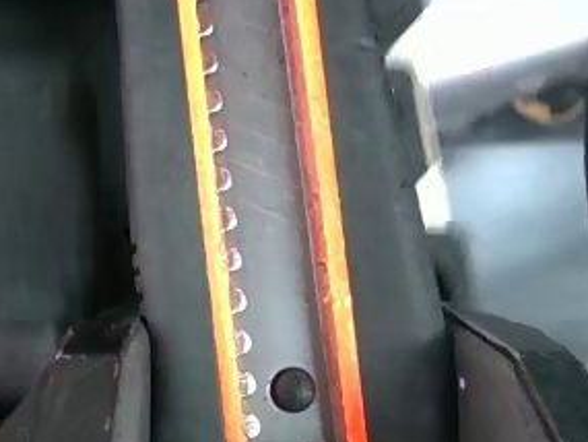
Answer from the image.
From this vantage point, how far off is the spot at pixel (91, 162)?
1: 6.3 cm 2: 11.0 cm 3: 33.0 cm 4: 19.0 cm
2: 11.0 cm
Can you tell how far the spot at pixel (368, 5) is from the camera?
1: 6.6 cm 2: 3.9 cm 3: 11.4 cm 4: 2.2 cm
3: 11.4 cm
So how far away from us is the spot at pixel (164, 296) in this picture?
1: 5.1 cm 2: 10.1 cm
2: 10.1 cm
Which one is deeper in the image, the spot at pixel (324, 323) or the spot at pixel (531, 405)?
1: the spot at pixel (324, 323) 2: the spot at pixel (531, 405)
1: the spot at pixel (324, 323)
